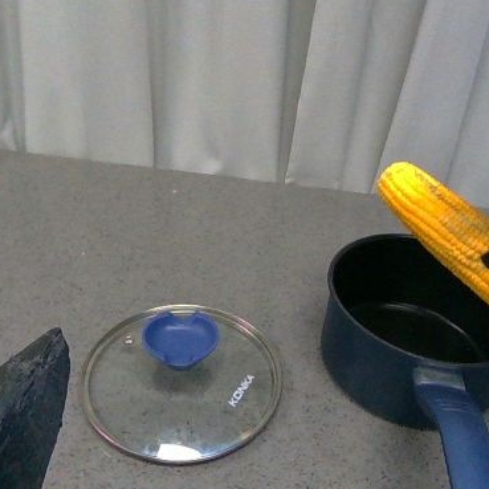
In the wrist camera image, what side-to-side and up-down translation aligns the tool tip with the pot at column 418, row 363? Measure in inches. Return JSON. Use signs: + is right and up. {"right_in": 4.7, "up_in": -7.5}
